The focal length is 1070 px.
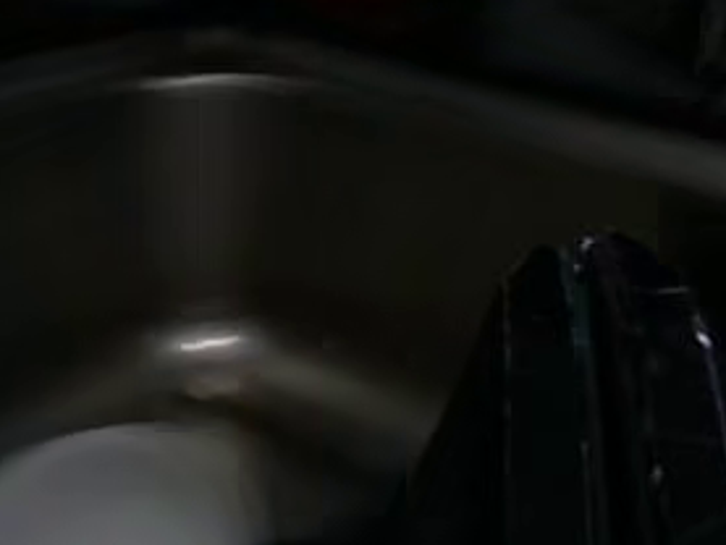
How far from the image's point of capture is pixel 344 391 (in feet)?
2.057

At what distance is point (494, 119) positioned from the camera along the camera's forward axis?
54.2 centimetres

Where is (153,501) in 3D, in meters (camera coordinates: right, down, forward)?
(-0.085, 0.094, 0.469)

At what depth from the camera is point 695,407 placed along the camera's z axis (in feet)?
0.248

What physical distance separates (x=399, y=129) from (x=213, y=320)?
175 millimetres

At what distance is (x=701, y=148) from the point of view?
1.591 feet

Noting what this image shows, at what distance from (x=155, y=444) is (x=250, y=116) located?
0.215 meters

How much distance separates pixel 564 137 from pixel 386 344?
17.2 cm

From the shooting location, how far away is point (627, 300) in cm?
8.7

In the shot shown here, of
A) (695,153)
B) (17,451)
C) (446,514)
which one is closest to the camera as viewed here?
(446,514)

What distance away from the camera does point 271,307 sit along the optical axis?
25.89 inches

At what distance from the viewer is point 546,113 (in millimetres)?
532

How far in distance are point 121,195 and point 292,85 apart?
0.366 feet

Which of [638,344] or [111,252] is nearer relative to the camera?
[638,344]

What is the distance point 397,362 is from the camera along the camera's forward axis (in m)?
0.618

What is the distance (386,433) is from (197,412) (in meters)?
0.113

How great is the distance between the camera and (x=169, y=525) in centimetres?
46.2

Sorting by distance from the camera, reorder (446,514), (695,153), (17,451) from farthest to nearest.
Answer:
1. (17,451)
2. (695,153)
3. (446,514)

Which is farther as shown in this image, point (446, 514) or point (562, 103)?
point (562, 103)

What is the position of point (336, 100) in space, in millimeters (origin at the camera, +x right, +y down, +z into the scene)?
(-15, -96, 594)

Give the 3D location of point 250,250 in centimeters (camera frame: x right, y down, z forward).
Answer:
(-6.6, -1.4, 64.5)

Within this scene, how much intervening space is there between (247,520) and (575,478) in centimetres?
39.1

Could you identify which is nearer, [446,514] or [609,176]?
[446,514]
